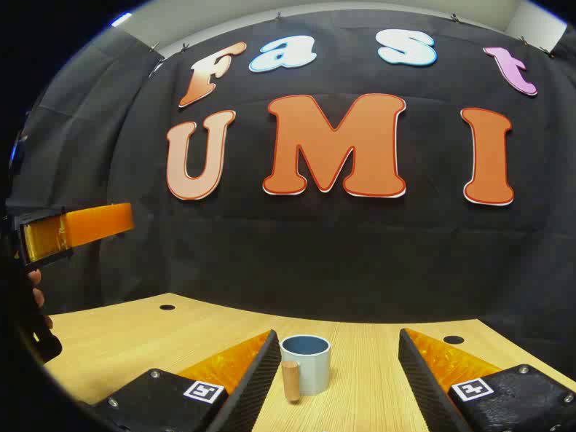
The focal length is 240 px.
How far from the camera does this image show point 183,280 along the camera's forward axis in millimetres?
752

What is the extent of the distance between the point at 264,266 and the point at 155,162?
0.620 m

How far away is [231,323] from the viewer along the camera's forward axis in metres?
0.545

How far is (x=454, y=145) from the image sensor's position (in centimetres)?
42.7

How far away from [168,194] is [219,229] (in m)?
0.270

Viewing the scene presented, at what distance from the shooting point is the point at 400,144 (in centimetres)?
47.7

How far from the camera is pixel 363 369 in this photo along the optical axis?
1.016ft

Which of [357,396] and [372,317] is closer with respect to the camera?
[357,396]

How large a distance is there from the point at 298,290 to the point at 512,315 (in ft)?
2.104

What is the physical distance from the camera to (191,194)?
705 mm

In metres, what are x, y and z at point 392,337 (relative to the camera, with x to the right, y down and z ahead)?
(0.222, 0.308, 0.416)

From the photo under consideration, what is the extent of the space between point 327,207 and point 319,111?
10.92 inches

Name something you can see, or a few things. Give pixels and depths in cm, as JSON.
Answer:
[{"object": "wooden handle", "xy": [290, 382], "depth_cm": 22.3}]

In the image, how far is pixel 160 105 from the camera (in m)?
0.749

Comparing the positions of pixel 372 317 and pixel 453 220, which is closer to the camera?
pixel 453 220

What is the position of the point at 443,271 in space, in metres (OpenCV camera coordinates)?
(0.370, 0.149, 0.459)

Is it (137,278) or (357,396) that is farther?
(137,278)

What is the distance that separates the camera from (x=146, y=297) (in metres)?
0.749
